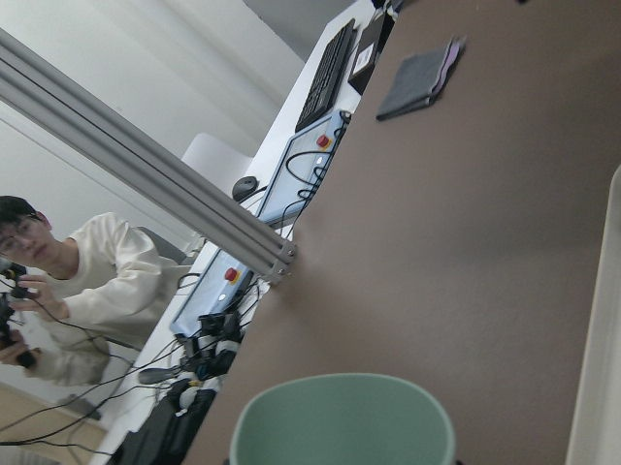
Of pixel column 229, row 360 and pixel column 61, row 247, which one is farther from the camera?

Pixel column 61, row 247

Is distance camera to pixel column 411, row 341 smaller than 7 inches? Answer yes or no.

No

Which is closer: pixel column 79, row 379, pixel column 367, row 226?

Pixel column 367, row 226

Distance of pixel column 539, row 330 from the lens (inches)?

Approximately 13.3 inches

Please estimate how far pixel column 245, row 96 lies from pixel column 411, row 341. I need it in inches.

Approximately 97.9 inches

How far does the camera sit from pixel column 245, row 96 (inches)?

Approximately 105.5 inches

